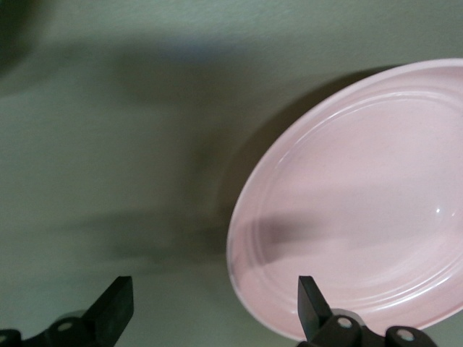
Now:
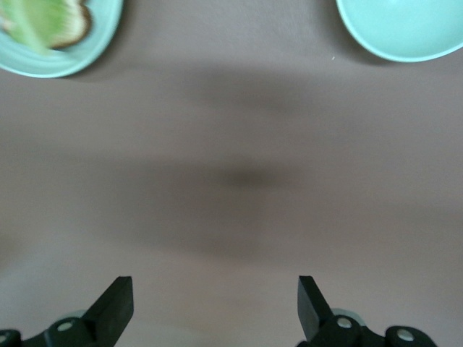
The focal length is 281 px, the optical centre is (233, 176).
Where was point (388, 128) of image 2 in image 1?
out of view
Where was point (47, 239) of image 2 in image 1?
out of view
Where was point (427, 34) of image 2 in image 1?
out of view
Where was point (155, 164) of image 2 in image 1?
[199, 224]
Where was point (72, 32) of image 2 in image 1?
out of view
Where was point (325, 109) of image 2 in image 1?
out of view
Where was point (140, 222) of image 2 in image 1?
[191, 323]
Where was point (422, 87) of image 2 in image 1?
out of view
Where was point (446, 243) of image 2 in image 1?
out of view
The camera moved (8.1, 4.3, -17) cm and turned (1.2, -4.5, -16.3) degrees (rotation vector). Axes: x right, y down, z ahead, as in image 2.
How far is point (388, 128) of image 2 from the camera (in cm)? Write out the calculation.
Match in image 1: out of view, so can't triangulate
Depth by eye ≈ 30.0 cm
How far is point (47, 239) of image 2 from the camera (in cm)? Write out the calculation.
Match in image 1: out of view, so can't triangulate
Depth by eye ≈ 41.5 cm
